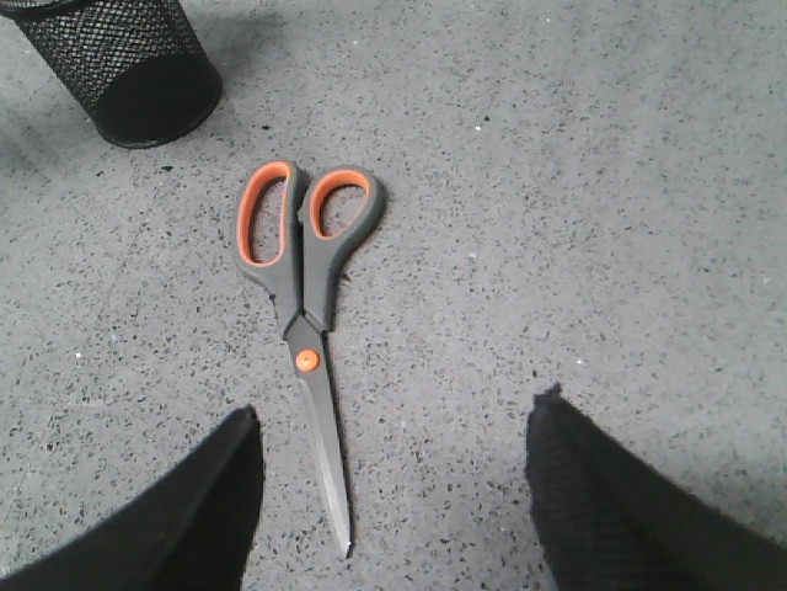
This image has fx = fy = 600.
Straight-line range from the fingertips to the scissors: 18.0 cm.
